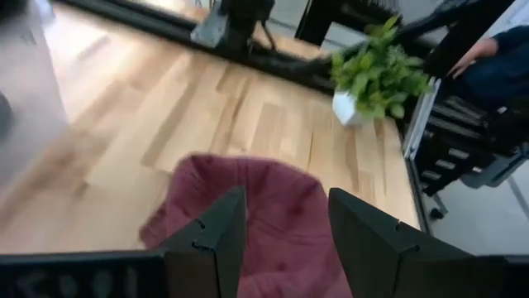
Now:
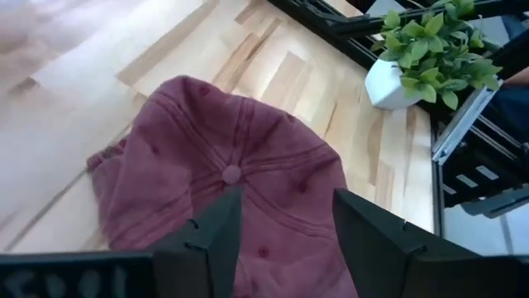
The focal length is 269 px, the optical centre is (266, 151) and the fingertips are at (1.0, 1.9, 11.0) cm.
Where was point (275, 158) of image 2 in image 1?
[272, 195]
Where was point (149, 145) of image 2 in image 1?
[181, 210]
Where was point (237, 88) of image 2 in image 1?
[231, 144]
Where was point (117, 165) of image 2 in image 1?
[164, 230]
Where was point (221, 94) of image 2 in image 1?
[221, 159]
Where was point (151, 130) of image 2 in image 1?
[180, 199]
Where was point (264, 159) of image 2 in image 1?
[264, 198]
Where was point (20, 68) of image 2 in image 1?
[75, 177]
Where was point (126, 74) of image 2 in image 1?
[147, 160]
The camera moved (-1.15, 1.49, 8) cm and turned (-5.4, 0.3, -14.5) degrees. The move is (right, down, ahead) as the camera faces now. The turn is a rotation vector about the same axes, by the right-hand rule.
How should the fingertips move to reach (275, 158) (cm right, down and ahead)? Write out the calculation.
Match in image 1: (272, 195)
Lens distortion: small
Corrected for the turn = (272, 195) rotated by (5.4, -0.3, 14.5) degrees = (263, 169)
Disparity in x = 263 - 275 = -12 px
Pixels from centre = 263 - 266 = -3 px
Depth = (focal length × move right - pixels from centre × move ahead) / disparity = (269 × (-1.15) - (-3) × 8) / (-12) = (-309.35 - (-24)) / (-12) = -285.35 / (-12) = 23.8 cm
Right of the camera = (x - centre x) × depth / focal length = (275 - 266) × 23.8 / 269 = 0.8 cm
Down from the camera = (y - centre y) × depth / focal length = (158 - 151) × 23.8 / 269 = 0.6 cm
Offset = (right, down, depth) - fingertips = (0.8, 0.6, 23.8) - (1.0, 1.9, 11.0) = (-0.2, -1.3, 12.8) cm
Between the fingers? no
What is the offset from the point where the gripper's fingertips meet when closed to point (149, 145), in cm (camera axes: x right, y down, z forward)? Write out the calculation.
Match in image 1: (181, 210)
Lens distortion: small
Corrected for the turn = (181, 210) rotated by (5.4, -0.3, 14.5) degrees = (172, 161)
Disparity in x = 172 - 149 = 23 px
Pixels from centre = 172 - 266 = -94 px
Depth = (focal length × move right - pixels from centre × move ahead) / disparity = (269 × (-1.15) - (-94) × 8) / 23 = (-309.35 - (-752)) / 23 = 442.65 / 23 = 19.2 cm
Right of the camera = (x - centre x) × depth / focal length = (149 - 266) × 19.2 / 269 = -8.4 cm
Down from the camera = (y - centre y) × depth / focal length = (145 - 151) × 19.2 / 269 = -0.4 cm
Offset = (right, down, depth) - fingertips = (-8.4, -0.4, 19.2) - (1.0, 1.9, 11.0) = (-9.4, -2.3, 8.2) cm
Between the fingers? no
